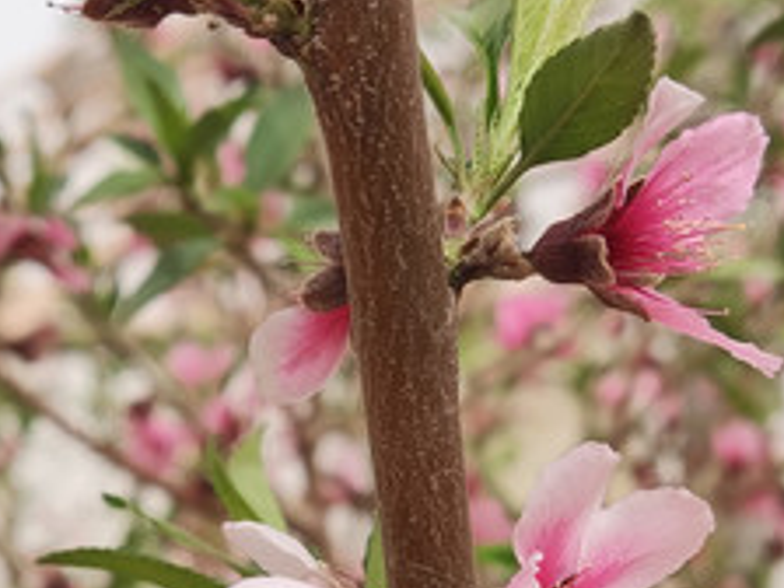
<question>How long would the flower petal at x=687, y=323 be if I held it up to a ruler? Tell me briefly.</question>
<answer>Around 0.7 inches, longest side.</answer>
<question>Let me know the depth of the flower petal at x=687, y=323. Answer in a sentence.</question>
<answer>The flower petal at x=687, y=323 sits about 5.9 inches away.</answer>
